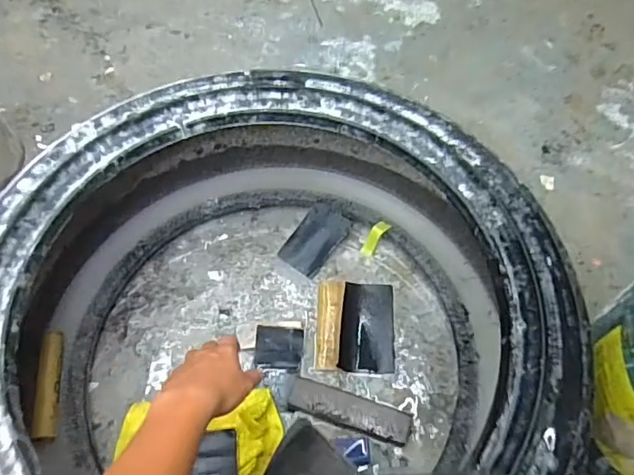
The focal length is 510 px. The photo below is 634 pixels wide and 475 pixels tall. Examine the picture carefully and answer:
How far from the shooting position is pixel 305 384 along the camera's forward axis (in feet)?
2.31

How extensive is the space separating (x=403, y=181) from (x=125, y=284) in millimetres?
464

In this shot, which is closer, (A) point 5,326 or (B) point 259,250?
(A) point 5,326

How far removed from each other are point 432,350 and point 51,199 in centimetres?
54.4

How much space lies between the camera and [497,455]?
44.9 cm

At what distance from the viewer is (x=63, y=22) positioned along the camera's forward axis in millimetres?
1115

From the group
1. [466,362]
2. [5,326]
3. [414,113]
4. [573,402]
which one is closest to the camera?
[573,402]

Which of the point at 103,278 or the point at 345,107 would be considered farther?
the point at 103,278

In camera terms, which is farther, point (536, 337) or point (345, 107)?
point (345, 107)

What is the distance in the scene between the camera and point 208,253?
32.45 inches

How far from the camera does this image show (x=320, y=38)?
109.1 centimetres

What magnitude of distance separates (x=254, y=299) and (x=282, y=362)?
11.0 cm

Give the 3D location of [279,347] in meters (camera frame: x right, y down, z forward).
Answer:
(-0.055, 0.159, 0.736)

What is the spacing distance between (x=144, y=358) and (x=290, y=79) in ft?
1.46

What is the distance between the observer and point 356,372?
28.75 inches

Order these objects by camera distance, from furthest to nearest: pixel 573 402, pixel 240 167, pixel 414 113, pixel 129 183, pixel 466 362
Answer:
pixel 240 167
pixel 129 183
pixel 466 362
pixel 414 113
pixel 573 402

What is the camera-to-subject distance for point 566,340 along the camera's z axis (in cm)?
49.2

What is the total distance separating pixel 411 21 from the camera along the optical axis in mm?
1120

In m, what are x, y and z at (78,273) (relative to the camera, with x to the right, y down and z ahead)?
(-0.361, 0.055, 0.771)

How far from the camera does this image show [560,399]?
462mm

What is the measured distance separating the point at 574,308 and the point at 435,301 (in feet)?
0.94

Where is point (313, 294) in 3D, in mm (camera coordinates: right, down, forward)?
(-5, 88, 777)

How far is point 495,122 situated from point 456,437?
59.7 cm
